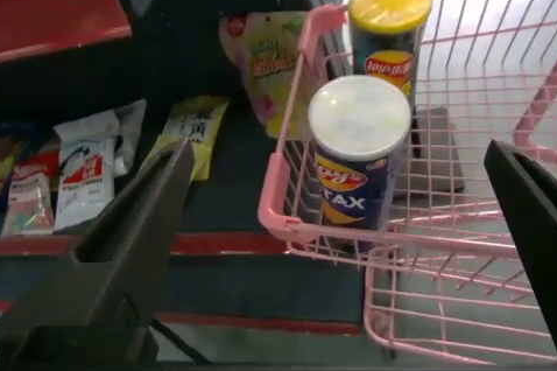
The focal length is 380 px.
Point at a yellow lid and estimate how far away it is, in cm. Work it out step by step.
Position in the image: (392, 1)
Edges: (348, 4), (431, 4)
Size in the image = 431 - 348 = 83 px
Real size ≈ 6.8 cm
Distance = focal length · real size / size in the image = 380 · 6.8 / 83 = 31.1 cm
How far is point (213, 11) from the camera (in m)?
0.603
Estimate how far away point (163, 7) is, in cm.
61.3
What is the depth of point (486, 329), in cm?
89.2
